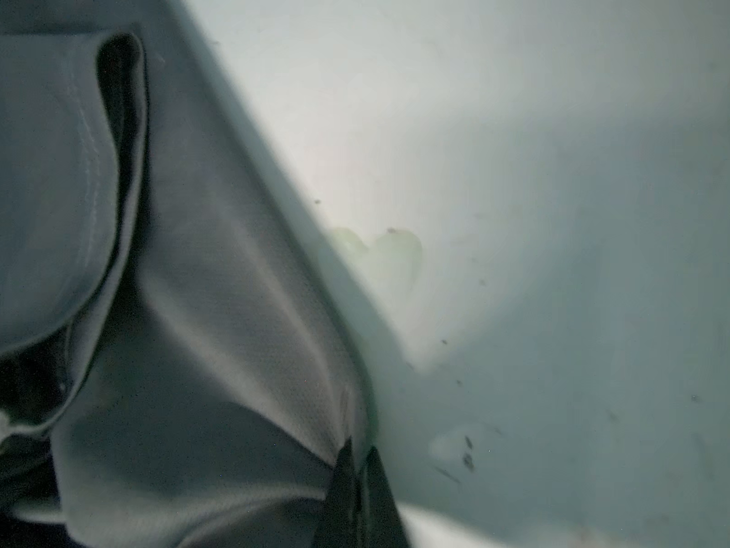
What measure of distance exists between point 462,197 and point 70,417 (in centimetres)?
14.7

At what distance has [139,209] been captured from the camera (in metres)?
0.106

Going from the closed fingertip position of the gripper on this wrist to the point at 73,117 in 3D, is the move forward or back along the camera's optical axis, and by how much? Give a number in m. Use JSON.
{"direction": "forward", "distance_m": 0.021}

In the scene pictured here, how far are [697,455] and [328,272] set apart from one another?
104 mm

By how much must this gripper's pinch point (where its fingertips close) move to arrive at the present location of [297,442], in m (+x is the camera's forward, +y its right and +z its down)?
(0.004, -0.018, -0.003)

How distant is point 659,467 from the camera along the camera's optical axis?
78 mm

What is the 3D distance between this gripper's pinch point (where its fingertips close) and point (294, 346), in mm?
37

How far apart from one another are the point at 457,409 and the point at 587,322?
4.1cm

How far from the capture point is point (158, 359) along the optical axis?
0.101m

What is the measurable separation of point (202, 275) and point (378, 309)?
0.060 m

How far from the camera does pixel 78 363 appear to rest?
10.2 centimetres

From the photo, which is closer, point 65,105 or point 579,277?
point 579,277

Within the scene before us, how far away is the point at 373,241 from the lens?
9.5 cm

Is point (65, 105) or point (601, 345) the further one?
point (65, 105)

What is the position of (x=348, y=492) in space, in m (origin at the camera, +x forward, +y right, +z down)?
(0.072, -0.004, 0.049)

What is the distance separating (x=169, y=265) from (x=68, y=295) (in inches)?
1.57

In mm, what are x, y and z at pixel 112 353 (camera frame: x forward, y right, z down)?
(102, -87, 26)

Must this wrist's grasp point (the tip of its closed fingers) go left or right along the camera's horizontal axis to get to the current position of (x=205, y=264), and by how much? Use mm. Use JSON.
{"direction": "left", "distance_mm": 50}

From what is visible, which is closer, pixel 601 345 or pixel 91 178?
pixel 601 345

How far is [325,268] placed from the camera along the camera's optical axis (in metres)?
0.098

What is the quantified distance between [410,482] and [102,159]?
147mm

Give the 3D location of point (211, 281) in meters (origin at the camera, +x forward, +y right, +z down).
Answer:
(0.102, -0.052, 0.003)

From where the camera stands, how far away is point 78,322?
0.104 meters

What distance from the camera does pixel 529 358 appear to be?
85mm

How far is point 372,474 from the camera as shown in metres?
0.078
